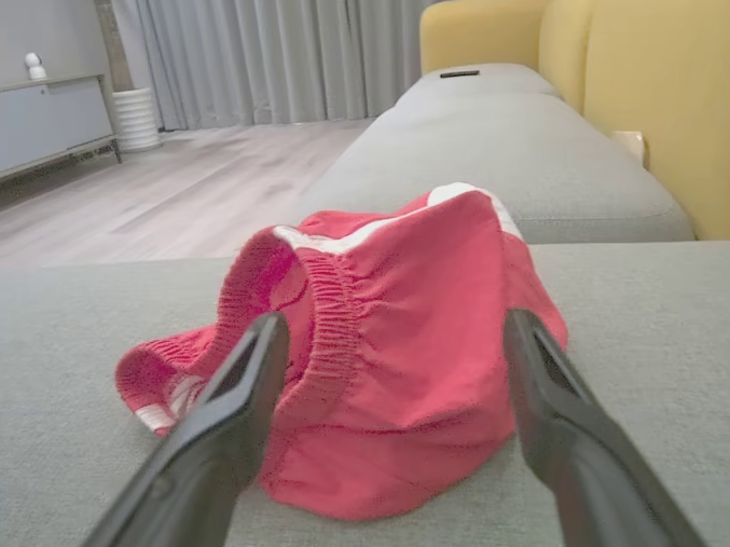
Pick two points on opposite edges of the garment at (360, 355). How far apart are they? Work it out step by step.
Actual size ≈ 14.6 cm
Edges: (251, 239), (471, 472)
Size in the image = √((471 - 251)² + (472 - 239)²) = 320 px
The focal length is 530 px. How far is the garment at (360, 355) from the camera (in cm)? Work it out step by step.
Depth = focal length × actual size / size in the image = 530 × 14.6 / 320 = 24.2 cm
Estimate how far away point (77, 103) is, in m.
2.773
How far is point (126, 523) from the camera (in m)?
0.065
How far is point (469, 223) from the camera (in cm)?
25.8
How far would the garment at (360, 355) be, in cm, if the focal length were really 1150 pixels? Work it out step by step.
Depth = focal length × actual size / size in the image = 1150 × 14.6 / 320 = 52.5 cm
